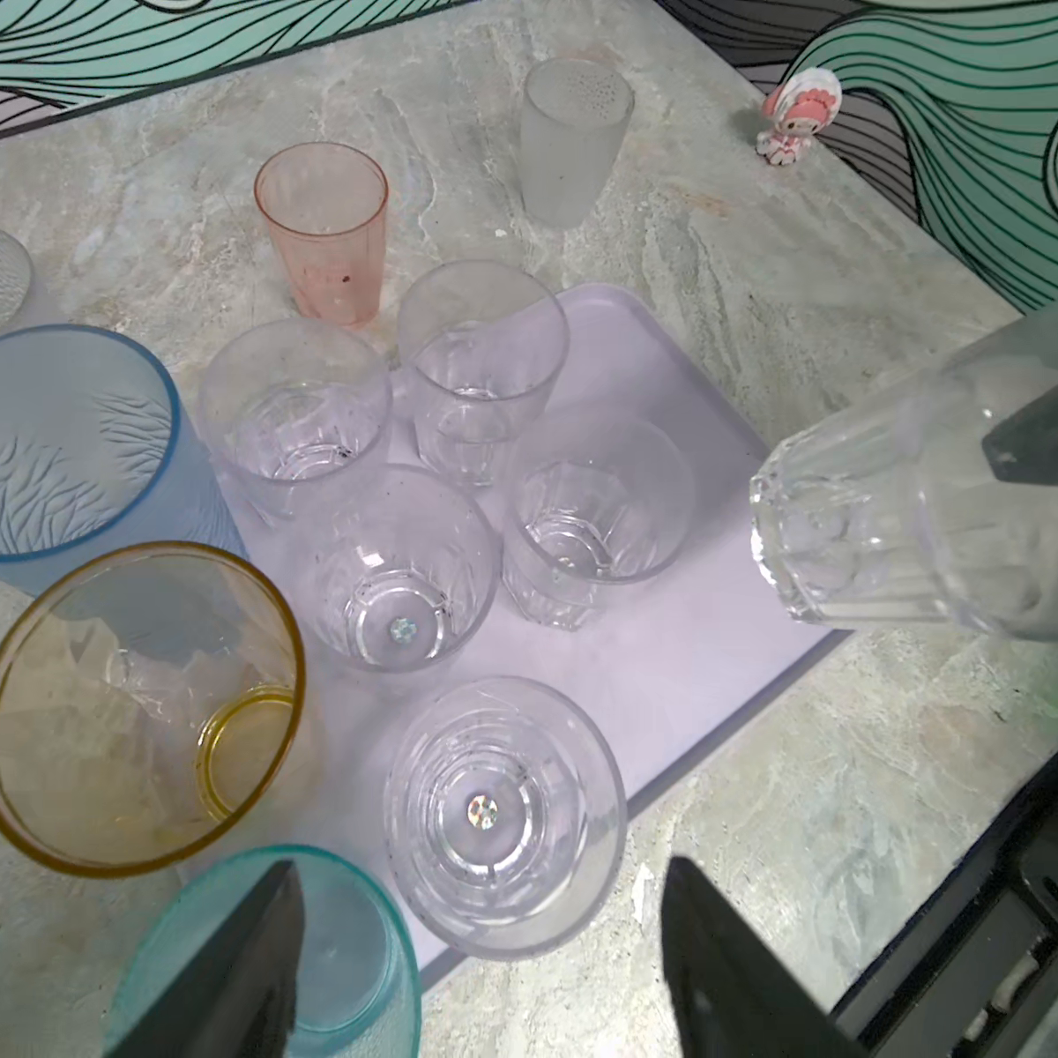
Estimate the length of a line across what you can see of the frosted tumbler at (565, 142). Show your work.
Actual span ~ 6.6 cm
Endpoints: (520, 137), (619, 148)
Apparent span = sqrt((619 - 520)**2 + (148 - 137)**2) = 100 px
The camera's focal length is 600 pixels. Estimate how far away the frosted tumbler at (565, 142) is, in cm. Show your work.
Depth = focal length * actual span / apparent span = 600 * 6.6 / 100 = 39.6 cm
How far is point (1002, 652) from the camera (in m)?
0.344
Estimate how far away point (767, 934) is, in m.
0.277
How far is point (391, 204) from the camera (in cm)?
44.8
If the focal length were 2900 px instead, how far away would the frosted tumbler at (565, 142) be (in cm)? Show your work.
Depth = focal length * actual span / apparent span = 2900 * 6.6 / 100 = 191.4 cm
